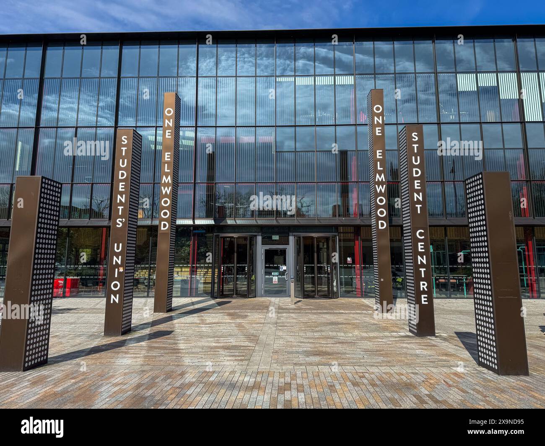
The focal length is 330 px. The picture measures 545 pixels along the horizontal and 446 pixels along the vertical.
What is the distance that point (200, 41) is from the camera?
19.7 m

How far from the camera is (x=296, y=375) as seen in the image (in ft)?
19.5

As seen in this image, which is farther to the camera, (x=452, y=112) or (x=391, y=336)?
(x=452, y=112)

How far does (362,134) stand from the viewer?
18.6m

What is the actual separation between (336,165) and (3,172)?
18985 millimetres

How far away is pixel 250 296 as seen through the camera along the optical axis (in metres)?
17.7

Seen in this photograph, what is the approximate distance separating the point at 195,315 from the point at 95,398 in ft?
24.4

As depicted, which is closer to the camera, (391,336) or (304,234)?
(391,336)

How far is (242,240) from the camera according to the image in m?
18.1

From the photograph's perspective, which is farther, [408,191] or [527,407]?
[408,191]

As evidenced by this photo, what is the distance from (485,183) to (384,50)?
1631 centimetres

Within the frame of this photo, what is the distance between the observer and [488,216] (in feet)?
20.6

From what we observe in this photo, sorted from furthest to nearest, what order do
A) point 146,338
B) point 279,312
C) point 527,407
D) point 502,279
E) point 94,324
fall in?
1. point 279,312
2. point 94,324
3. point 146,338
4. point 502,279
5. point 527,407

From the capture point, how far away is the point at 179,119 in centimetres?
1489

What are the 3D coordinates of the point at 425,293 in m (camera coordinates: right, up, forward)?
(4.28, -1.98, 9.12)

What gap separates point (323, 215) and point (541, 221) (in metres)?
11.5

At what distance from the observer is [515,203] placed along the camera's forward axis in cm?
1788

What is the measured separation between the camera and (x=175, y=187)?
14.0m

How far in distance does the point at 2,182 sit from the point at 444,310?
23907 millimetres

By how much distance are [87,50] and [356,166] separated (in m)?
17.5

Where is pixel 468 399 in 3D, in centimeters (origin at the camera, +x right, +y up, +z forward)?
(295, -265, 488)

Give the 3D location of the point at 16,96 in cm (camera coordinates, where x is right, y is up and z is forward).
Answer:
(-1504, 743, 1911)

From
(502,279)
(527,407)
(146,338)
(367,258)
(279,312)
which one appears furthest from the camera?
(367,258)
